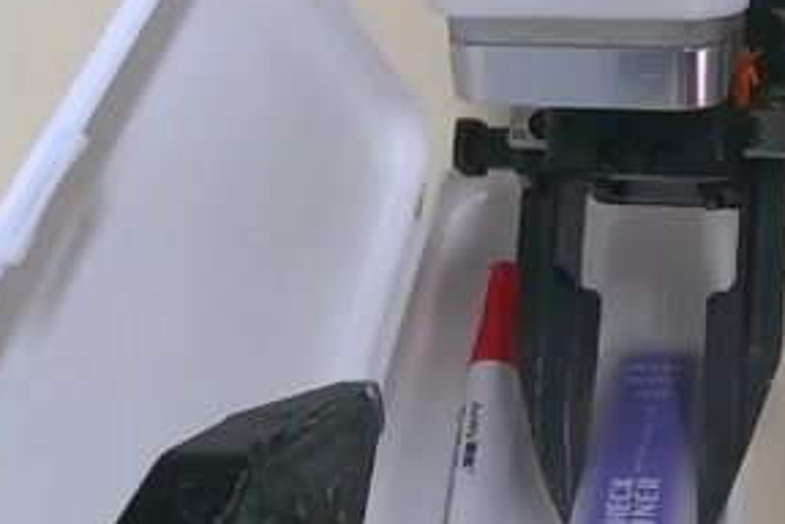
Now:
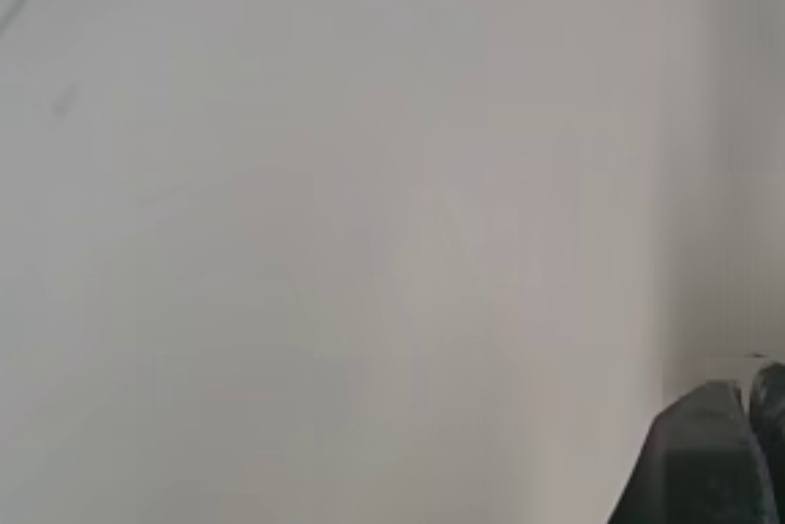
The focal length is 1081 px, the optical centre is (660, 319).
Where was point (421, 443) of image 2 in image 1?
hidden
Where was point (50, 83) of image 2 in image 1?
out of view
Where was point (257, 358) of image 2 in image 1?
out of view
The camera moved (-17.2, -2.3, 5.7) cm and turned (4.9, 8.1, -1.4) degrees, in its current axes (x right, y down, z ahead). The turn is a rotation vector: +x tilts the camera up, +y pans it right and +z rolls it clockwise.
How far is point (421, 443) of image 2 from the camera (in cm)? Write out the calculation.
In image 1: hidden, so can't triangulate
Depth by eye ≈ 20.7 cm
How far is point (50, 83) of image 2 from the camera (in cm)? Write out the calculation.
In image 1: out of view, so can't triangulate
Depth by eye ≈ 25.0 cm
